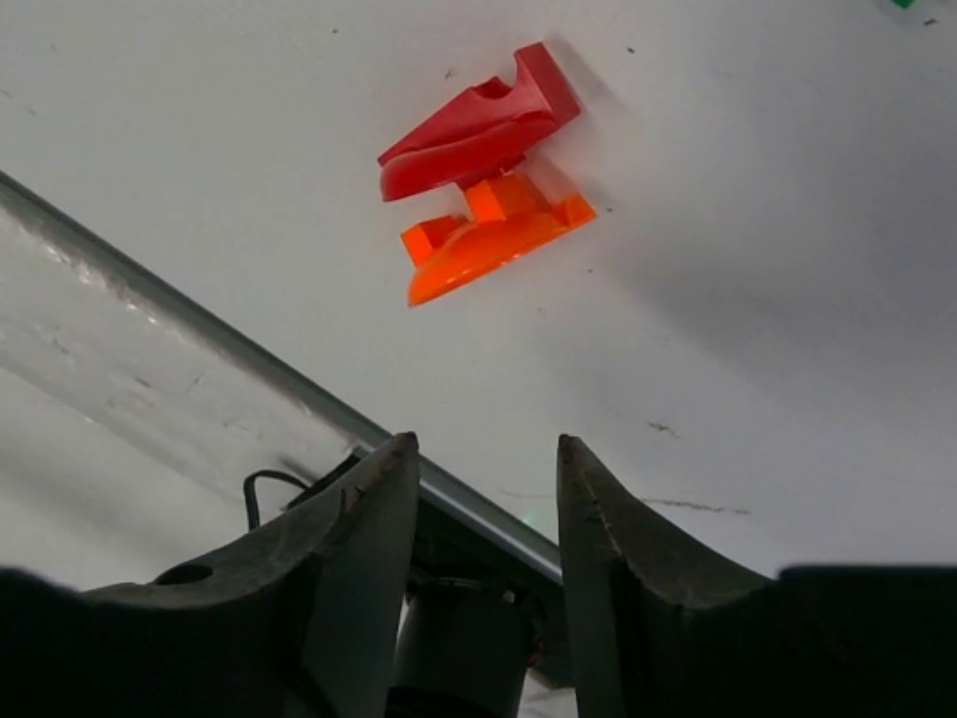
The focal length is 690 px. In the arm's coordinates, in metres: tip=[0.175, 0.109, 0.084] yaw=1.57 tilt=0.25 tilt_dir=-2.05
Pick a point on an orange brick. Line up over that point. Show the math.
Orange brick: pixel (495, 244)
Where the gripper would land: (549, 254)
Offset right in the image ~ -0.008 m
Offset up in the image ~ 0.023 m
Image right, in the arm's axes = (cos(yaw), sin(yaw)) = (cos(1.57), sin(1.57)) = (0.001, 1.000)
Image up, in the arm's axes = (-sin(yaw), cos(yaw)) = (-1.000, 0.001)
Move = offset right * image right + offset up * image up = -0.008 * (0.001, 1.000) + 0.023 * (-1.000, 0.001) = (-0.023, -0.008) m
Target = tip + move = (0.175, 0.109) + (-0.023, -0.008) = (0.152, 0.101) m
Length of the move = sqrt((-0.023)**2 + (-0.008)**2) = 0.024 m
Lined up before moving (within 0.02 m)? 0.024 >= 0.02, so no
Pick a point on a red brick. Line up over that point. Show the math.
Red brick: pixel (468, 120)
Where the gripper would land: (549, 254)
Offset right in the image ~ -0.016 m
Offset up in the image ~ 0.048 m
Image right, in the arm's axes = (cos(yaw), sin(yaw)) = (cos(1.57), sin(1.57)) = (0.001, 1.000)
Image up, in the arm's axes = (-sin(yaw), cos(yaw)) = (-1.000, 0.001)
Move = offset right * image right + offset up * image up = -0.016 * (0.001, 1.000) + 0.048 * (-1.000, 0.001) = (-0.048, -0.016) m
Target = tip + move = (0.175, 0.109) + (-0.048, -0.016) = (0.127, 0.093) m
Length of the move = sqrt((-0.048)**2 + (-0.016)**2) = 0.051 m
Lined up before moving (within 0.02 m)? 0.051 >= 0.02, so no
